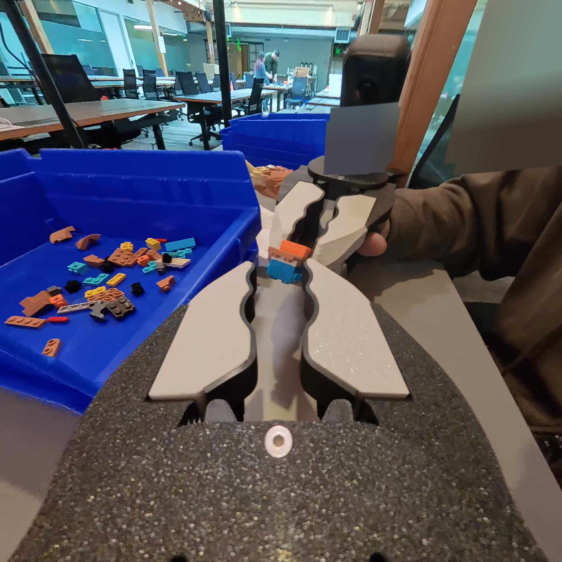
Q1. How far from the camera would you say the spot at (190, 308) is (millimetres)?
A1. Around 92 millimetres.

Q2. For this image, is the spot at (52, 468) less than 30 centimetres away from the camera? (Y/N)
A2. Y

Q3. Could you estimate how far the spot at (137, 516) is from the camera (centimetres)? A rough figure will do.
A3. About 4 centimetres from the camera.

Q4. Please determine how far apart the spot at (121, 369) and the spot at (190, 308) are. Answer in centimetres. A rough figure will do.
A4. Somewhere around 3 centimetres.

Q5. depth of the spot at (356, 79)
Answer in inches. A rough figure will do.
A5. It's 7 inches away.

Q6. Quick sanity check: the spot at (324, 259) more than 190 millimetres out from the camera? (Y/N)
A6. N

